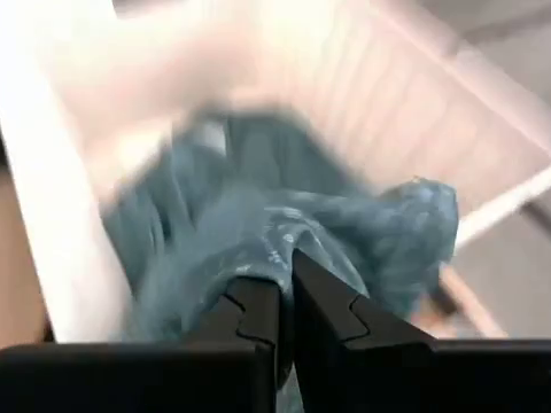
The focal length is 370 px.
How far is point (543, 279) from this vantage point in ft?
4.783

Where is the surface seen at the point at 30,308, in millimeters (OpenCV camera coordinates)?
(-255, 106, 370)

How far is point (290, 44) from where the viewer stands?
0.429m

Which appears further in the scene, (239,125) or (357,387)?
(239,125)

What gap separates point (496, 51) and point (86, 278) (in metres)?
2.553

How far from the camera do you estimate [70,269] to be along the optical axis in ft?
0.670

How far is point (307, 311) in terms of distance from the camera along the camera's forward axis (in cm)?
8.0

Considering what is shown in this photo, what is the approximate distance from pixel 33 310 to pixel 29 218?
239 millimetres

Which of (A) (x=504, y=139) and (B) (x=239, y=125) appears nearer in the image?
(A) (x=504, y=139)

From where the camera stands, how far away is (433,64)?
0.290 metres

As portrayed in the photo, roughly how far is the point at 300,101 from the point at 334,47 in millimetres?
92

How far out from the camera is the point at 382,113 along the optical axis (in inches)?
13.81

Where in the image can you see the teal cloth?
(271,247)

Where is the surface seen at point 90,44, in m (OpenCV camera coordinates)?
(-0.188, -0.165, 0.365)

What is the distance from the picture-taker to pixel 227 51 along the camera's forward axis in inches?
18.16

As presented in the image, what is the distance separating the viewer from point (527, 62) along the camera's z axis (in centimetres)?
216.1

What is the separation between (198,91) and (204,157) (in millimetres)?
106

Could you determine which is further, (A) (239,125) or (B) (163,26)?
(A) (239,125)
